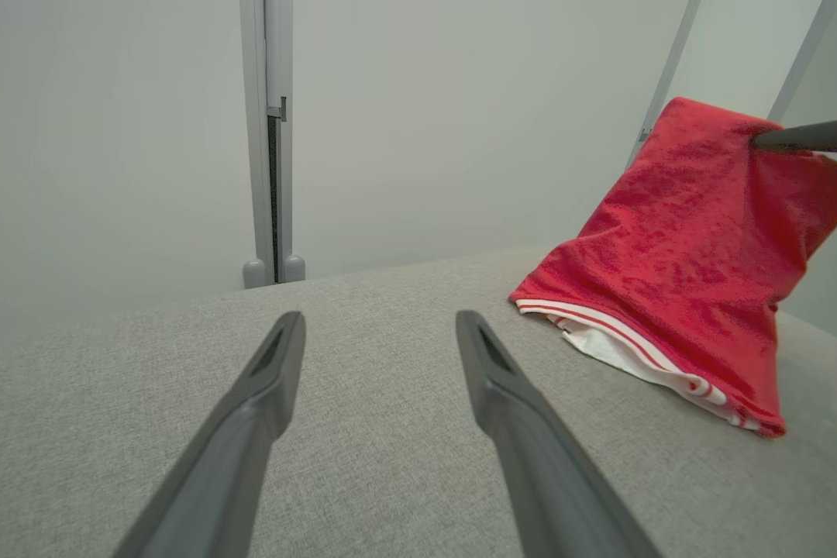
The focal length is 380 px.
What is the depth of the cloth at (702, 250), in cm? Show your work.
Real span ~ 20.6 cm
Edge pixels: (641, 378), (765, 121)
Apparent span = sqrt((765 - 641)**2 + (378 - 121)**2) = 285 px
Depth = focal length * real span / apparent span = 380 * 20.6 / 285 = 27.5 cm
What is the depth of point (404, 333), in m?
0.291
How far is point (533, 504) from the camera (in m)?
0.061
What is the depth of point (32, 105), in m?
0.421
